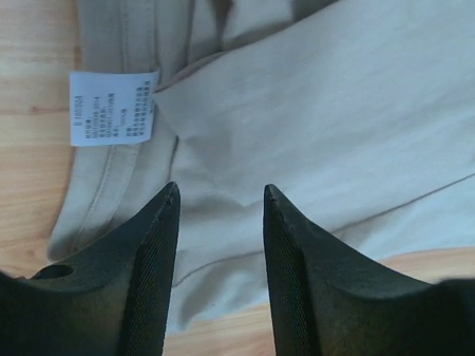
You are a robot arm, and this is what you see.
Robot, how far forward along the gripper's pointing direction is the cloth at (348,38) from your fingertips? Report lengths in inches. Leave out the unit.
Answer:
1.7
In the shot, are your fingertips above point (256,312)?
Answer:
yes
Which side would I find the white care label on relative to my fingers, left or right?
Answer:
left
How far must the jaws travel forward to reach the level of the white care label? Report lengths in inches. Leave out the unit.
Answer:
0.9
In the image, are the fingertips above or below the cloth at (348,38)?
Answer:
below
